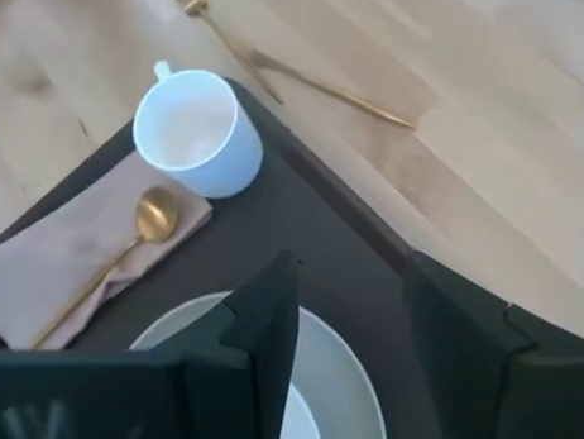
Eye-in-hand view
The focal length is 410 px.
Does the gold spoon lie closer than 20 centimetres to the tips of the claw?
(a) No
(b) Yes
a

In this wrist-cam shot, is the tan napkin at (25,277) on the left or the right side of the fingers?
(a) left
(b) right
a

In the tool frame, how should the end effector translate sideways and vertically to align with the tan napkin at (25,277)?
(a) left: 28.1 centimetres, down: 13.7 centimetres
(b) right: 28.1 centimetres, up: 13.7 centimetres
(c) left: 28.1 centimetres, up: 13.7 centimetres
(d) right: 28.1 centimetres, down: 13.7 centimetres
a

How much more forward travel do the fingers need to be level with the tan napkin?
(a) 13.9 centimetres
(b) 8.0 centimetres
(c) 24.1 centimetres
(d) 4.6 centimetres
c

